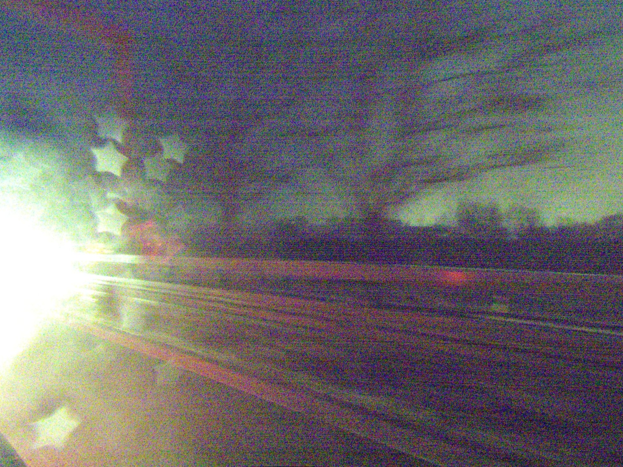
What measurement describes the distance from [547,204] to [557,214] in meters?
1.21

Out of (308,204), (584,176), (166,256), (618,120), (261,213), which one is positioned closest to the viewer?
(261,213)

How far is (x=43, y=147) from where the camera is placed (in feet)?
63.2

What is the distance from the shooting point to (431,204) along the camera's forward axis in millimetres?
10237

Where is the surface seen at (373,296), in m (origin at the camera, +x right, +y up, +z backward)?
(1.60, -1.59, -10.12)

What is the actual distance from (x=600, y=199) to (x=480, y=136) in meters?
5.26

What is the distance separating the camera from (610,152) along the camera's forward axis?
7568 mm

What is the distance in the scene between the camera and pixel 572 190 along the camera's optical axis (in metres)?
10.4

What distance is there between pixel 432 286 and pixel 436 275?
11 cm

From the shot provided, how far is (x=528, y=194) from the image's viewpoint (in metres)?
12.3

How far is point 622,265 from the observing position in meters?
2.98

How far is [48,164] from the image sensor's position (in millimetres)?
19902

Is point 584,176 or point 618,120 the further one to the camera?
point 584,176

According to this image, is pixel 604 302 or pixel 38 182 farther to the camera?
pixel 38 182

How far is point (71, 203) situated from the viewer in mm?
20489

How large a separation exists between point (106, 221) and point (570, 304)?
33.2 ft

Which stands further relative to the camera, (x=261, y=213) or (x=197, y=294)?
(x=197, y=294)

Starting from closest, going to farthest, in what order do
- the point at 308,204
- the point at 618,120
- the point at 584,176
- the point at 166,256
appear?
1. the point at 166,256
2. the point at 618,120
3. the point at 584,176
4. the point at 308,204

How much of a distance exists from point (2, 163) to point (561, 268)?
2480cm

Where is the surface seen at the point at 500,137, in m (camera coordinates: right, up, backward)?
(3.45, 1.71, -7.34)

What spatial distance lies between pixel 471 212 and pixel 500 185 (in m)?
1.43

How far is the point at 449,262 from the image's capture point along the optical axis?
12.0 ft

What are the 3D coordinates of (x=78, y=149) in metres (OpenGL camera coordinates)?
(-12.78, 4.48, -20.58)
